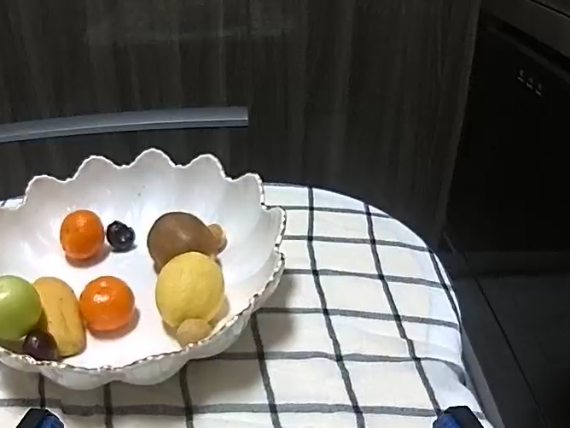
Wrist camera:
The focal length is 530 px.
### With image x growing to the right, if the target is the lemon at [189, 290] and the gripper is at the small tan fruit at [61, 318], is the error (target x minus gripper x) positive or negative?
Positive

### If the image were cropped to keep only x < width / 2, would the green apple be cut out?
No

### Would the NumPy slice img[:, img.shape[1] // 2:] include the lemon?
No

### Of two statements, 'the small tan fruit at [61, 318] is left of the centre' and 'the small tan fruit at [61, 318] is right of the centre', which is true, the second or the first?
The first

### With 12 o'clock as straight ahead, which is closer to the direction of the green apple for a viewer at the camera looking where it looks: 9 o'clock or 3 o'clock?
9 o'clock

